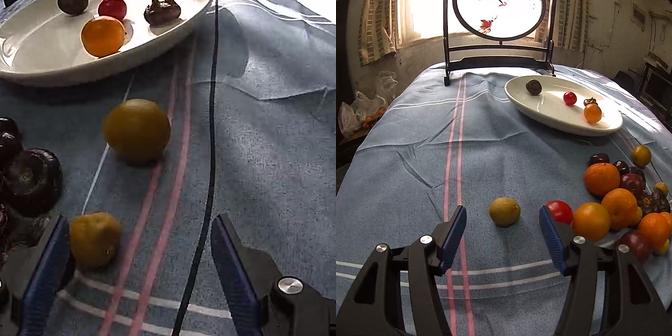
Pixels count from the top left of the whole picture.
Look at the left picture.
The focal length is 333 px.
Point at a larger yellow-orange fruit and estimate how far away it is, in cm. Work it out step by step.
Pixel: (137, 131)
Edges: (102, 132), (170, 132)
Size in pixels = 170 - 102 = 68 px
Real size ~ 4.2 cm
Depth = focal length * real size / size in pixels = 333 * 4.2 / 68 = 20.6 cm
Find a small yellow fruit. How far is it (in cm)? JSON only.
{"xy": [94, 238], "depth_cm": 15.2}
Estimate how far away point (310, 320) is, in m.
0.061
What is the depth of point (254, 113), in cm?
21.0
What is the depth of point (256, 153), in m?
0.179
